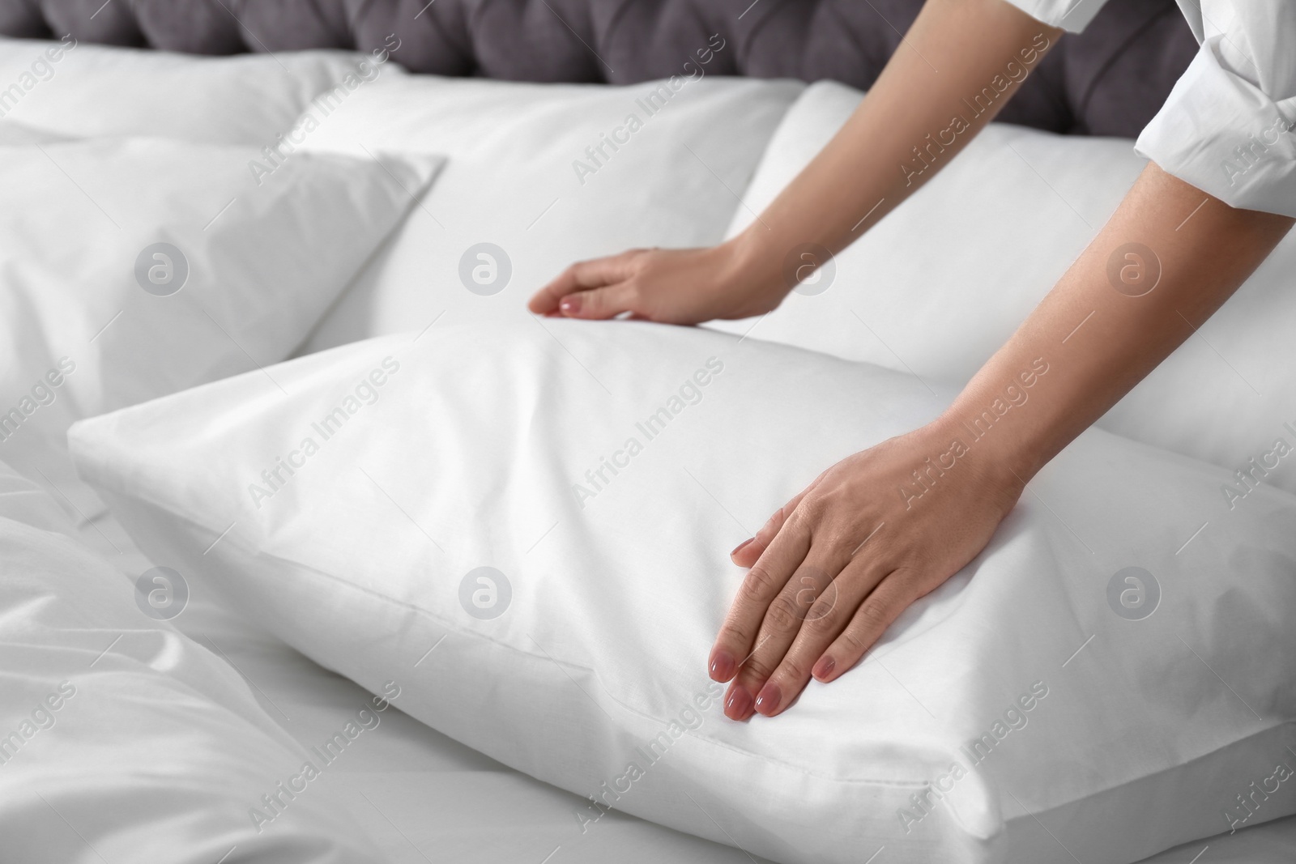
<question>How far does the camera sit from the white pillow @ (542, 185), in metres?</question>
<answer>approximately 1.550 m</answer>
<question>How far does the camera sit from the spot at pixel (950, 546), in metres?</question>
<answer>approximately 0.926 m</answer>
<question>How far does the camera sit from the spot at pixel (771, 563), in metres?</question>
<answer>approximately 0.935 m</answer>
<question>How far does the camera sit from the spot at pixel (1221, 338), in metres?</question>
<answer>approximately 1.164 m</answer>
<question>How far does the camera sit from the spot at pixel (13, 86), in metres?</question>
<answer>approximately 2.019 m</answer>
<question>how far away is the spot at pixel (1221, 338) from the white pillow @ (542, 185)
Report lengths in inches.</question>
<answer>approximately 25.2 in</answer>
